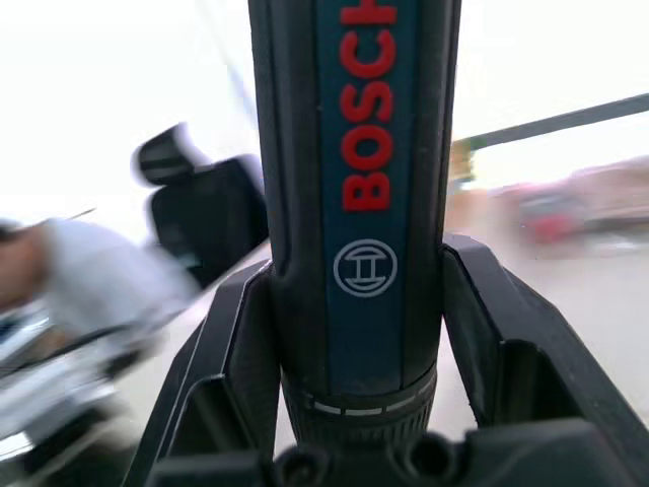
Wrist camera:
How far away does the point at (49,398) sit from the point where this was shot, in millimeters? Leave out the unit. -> 165
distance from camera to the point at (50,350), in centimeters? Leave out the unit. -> 16.9
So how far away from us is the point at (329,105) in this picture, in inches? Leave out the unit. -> 2.4
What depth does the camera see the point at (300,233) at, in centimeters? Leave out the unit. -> 6.9
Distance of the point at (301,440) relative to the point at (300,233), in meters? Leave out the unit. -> 0.056
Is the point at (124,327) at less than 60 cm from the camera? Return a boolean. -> true
